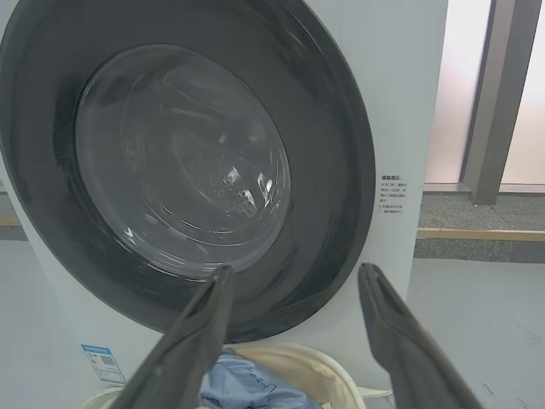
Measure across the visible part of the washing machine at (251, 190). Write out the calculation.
Real size ≈ 54.6 cm
Opposite edges: (8, 186), (421, 193)
Size in pixels = √((421 − 8)² + (193 − 186)²) = 413 px
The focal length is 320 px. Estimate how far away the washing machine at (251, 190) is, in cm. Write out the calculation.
Depth = focal length × real size / size in pixels = 320 × 54.6 / 413 = 42.3 cm
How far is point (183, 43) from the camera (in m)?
0.34
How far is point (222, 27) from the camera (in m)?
0.31
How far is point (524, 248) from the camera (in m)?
1.02
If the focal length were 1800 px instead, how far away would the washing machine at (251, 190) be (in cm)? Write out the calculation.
Depth = focal length × real size / size in pixels = 1800 × 54.6 / 413 = 238.0 cm
